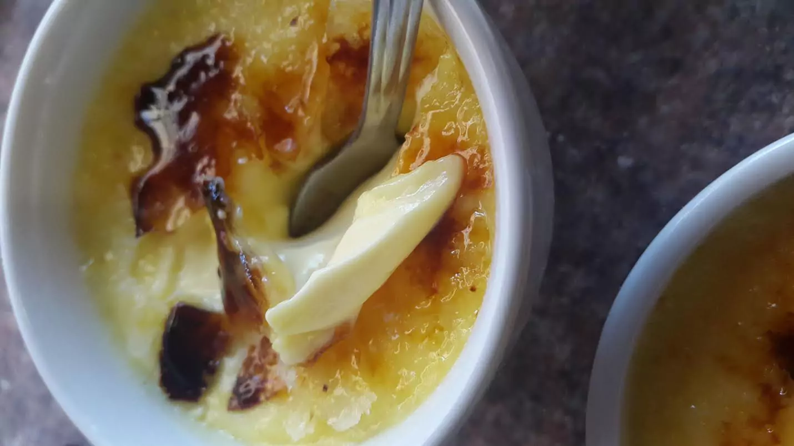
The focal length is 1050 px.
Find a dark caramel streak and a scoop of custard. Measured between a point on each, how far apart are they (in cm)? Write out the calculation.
Dark caramel streak: at (182, 133), depth ≈ 17.3 cm
Scoop of custard: at (365, 256), depth ≈ 15.7 cm
Offset in the image plane ≈ 3.6 cm
Depth offset = 17.3 - 15.7 = 1.6 cm
Total distance = √(offset in the image plane² + depth offset²) = √(3.6² + 1.6²) = 3.9 cm
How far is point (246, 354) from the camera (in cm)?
17.3
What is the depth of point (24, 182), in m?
0.163
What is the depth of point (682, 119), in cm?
17.3
